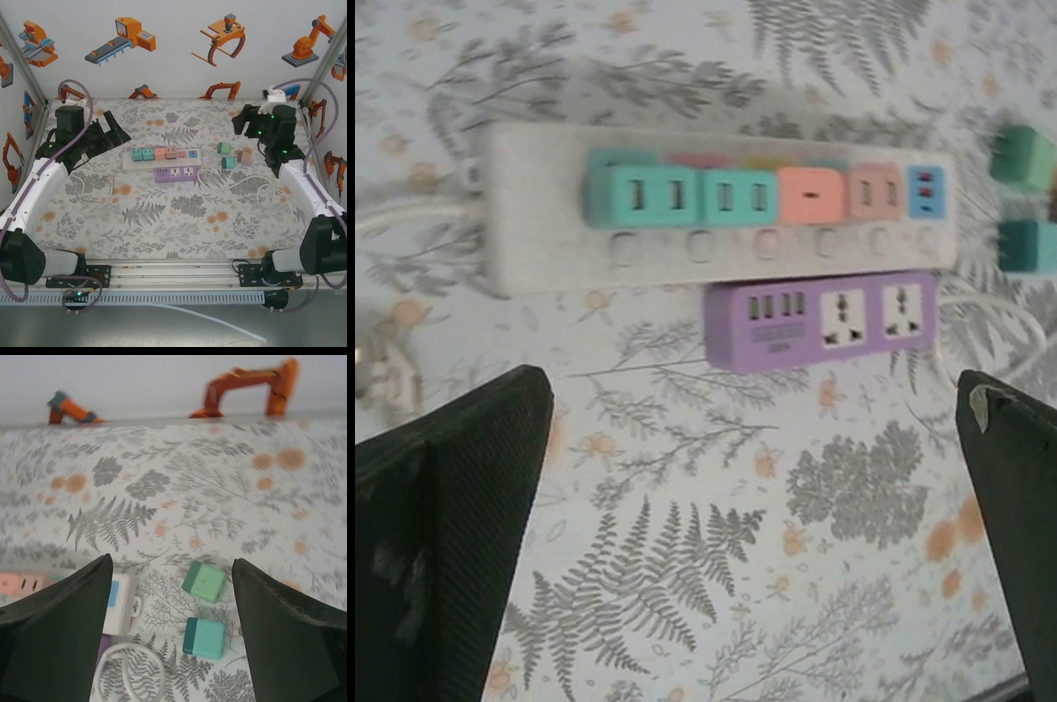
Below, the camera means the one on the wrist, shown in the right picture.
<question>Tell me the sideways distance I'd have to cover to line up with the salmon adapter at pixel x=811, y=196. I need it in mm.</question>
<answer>Right: 30 millimeters</answer>
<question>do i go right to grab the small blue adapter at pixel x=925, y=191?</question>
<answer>Yes</answer>
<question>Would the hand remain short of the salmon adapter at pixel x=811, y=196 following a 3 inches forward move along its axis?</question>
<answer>Yes</answer>
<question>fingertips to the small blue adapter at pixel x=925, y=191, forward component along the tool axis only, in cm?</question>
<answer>25.1 centimeters</answer>
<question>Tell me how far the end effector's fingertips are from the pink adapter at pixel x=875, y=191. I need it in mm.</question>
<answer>225 millimeters</answer>
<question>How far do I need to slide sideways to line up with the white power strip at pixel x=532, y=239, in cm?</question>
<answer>Left: 9.9 centimeters</answer>
